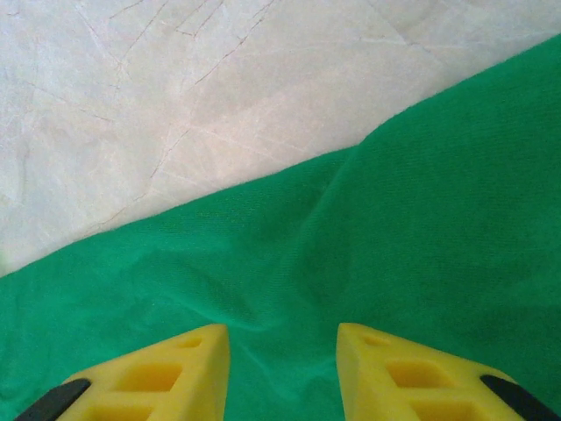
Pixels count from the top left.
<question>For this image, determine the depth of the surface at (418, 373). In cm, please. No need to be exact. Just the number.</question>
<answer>7</answer>
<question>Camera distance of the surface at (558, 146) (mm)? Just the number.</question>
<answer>67</answer>
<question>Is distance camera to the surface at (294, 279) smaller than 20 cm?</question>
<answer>Yes</answer>
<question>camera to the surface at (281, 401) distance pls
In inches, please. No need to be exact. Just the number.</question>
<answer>5</answer>
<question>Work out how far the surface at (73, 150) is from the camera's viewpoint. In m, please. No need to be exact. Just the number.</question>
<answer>0.17</answer>
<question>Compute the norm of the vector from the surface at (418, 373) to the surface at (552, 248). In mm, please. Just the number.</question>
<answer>40</answer>
